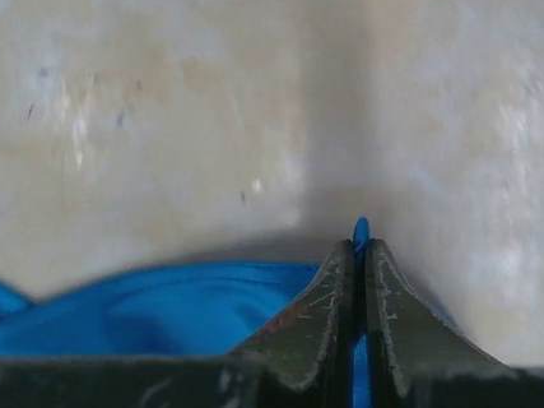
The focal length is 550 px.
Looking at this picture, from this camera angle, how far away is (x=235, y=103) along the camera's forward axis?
163mm

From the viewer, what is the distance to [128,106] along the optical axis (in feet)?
0.55

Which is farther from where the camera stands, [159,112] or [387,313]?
[159,112]

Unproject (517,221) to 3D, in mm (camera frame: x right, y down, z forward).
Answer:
(75, 6, 158)

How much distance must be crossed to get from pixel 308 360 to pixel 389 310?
0.080 feet

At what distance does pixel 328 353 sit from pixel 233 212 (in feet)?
0.33

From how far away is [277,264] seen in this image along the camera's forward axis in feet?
0.58

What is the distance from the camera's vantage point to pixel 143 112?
0.17 metres

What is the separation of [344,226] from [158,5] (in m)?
0.08

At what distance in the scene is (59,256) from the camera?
190 millimetres

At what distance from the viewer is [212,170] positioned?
0.17 m

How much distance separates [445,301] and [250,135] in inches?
3.15

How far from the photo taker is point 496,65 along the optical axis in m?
0.14

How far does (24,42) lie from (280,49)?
2.86 inches

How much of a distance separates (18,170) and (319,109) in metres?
0.09

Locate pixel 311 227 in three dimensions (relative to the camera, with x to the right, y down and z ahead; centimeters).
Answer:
(1.3, 0.7, 17.1)

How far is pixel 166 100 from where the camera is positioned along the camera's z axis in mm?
166

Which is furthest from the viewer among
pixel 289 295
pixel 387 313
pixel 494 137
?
pixel 289 295

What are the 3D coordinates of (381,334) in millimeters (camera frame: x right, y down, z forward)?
(17, 20, 84)

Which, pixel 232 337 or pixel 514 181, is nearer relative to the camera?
pixel 514 181

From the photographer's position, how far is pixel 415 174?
15.9 cm

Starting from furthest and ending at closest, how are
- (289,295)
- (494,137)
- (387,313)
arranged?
(289,295)
(494,137)
(387,313)
